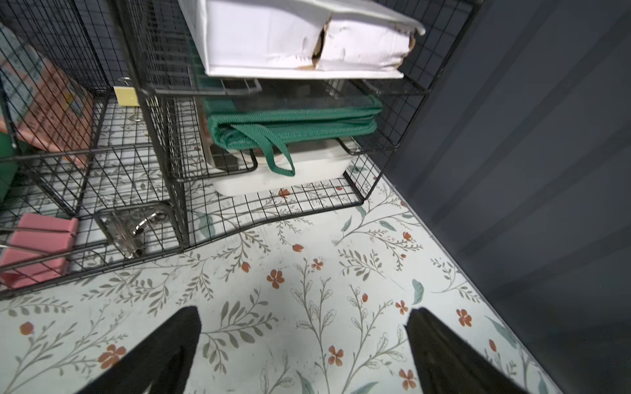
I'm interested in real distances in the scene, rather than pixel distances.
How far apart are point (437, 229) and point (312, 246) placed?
211 millimetres

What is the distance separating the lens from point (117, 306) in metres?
0.179

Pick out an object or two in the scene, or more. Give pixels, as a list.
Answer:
- black wire-mesh organiser [163,143]

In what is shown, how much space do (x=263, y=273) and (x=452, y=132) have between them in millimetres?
297

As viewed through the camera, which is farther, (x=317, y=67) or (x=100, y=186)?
(x=100, y=186)

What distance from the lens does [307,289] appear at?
219 millimetres

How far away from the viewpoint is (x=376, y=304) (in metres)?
0.223

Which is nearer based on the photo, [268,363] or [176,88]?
[176,88]

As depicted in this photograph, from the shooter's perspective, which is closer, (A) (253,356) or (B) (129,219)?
(A) (253,356)

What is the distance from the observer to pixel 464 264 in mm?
305

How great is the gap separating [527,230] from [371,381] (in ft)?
0.737

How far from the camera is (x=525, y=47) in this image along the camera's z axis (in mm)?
222

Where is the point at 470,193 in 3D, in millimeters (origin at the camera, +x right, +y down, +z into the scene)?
(215, 1, 288)

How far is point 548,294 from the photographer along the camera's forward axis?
233 mm

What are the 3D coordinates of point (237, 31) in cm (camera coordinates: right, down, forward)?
(-4.0, -8.8, 12.9)

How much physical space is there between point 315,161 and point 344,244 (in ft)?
0.320

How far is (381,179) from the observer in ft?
1.153

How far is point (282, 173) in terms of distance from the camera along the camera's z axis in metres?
0.208
